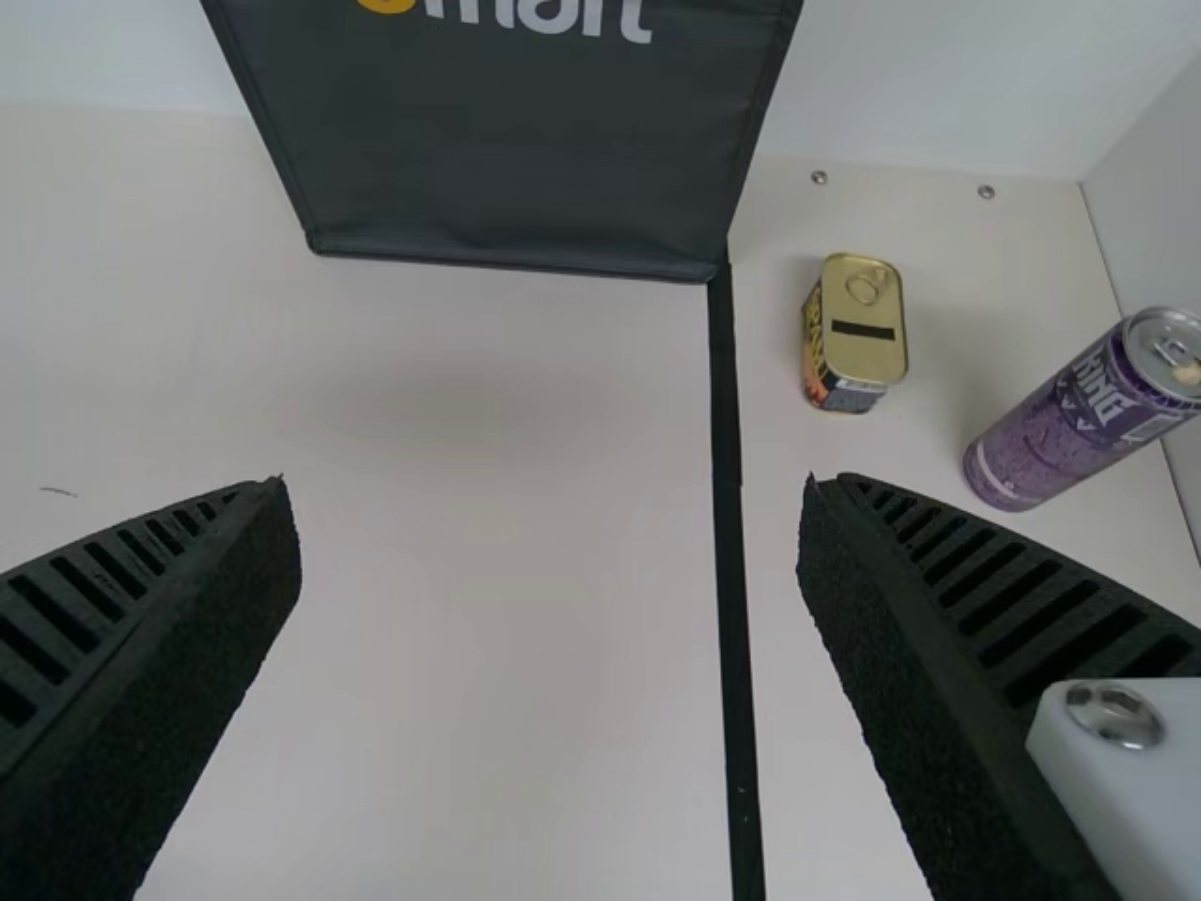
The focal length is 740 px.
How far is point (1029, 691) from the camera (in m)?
0.071
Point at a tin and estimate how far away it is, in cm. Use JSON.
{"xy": [866, 327], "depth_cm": 48.2}
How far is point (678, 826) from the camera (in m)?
0.390
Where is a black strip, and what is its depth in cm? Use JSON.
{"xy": [730, 565], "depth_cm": 45.3}
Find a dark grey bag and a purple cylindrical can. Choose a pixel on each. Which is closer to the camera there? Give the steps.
Dark grey bag: pixel (507, 158), depth ≈ 44.9 cm
Purple cylindrical can: pixel (1087, 412), depth ≈ 38.7 cm
Comparison: 38.7 < 44.9
Closer to the camera: purple cylindrical can
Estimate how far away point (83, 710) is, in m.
0.068
